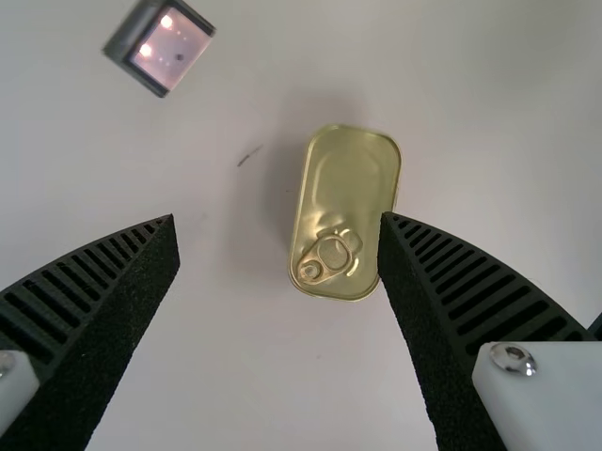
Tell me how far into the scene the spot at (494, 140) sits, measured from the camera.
About 27.2 centimetres.
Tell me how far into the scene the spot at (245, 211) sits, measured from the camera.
About 26.7 centimetres.
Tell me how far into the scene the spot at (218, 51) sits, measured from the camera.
About 25.5 centimetres.
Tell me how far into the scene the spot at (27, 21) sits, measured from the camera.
About 24.6 centimetres.
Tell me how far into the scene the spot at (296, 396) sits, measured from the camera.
About 28.2 centimetres.
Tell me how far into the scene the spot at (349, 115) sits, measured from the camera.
About 26.4 centimetres.
